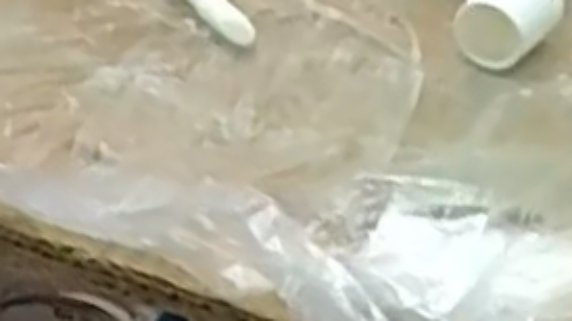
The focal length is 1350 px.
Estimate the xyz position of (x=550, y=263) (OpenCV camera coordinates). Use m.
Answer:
(0.047, 0.019, 0.246)

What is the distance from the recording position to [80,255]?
28.1cm

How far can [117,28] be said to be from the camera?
33.1 centimetres

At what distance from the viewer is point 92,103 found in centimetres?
30.9

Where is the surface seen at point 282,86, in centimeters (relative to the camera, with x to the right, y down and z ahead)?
(-0.1, -1.7, 31.7)

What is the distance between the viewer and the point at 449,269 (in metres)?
0.235

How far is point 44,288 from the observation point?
43.7 cm

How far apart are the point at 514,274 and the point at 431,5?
0.110 metres

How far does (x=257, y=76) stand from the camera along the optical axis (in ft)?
1.050

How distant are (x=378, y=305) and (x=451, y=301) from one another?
12mm

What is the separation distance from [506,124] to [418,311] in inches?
3.24

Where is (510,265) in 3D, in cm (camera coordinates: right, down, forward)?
(4.0, 1.9, 24.5)

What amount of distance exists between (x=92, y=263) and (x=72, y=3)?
81 mm

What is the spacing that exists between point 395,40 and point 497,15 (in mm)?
26

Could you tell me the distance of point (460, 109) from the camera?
0.305m

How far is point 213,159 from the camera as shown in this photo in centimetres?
29.1

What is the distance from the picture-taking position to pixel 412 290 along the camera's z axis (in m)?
0.232

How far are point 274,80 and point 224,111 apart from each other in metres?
0.016
